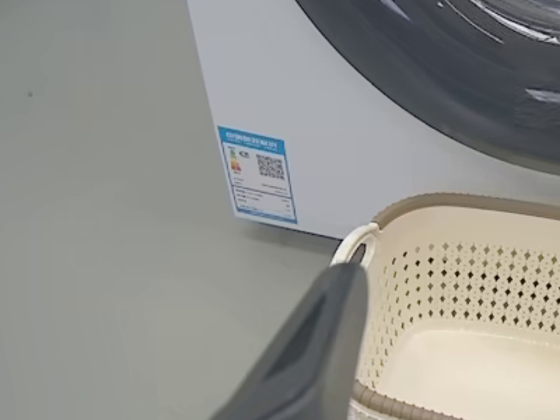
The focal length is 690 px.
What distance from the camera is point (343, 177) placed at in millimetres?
641

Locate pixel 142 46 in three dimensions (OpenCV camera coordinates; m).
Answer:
(-0.183, -0.230, 1.081)

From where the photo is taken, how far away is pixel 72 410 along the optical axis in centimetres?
62.4

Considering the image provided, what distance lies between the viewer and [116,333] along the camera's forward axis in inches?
26.80

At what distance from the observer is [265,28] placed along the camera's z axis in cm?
57.4

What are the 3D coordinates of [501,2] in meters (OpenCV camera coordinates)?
(0.153, -0.149, 0.469)

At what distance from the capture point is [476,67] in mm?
471

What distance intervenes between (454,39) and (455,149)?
0.117 m

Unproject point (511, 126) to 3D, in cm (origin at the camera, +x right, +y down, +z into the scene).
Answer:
(16.4, -6.1, 48.0)

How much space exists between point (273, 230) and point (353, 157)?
0.175m

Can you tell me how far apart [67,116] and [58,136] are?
42 millimetres

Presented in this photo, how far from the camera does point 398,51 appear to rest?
0.491 m

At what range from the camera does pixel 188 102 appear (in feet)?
3.149

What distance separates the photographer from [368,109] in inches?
22.73

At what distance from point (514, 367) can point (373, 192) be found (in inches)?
8.12

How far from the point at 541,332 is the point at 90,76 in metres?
0.700

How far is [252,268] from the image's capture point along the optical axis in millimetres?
726

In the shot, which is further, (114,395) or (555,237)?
(114,395)

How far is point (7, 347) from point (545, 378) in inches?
18.33
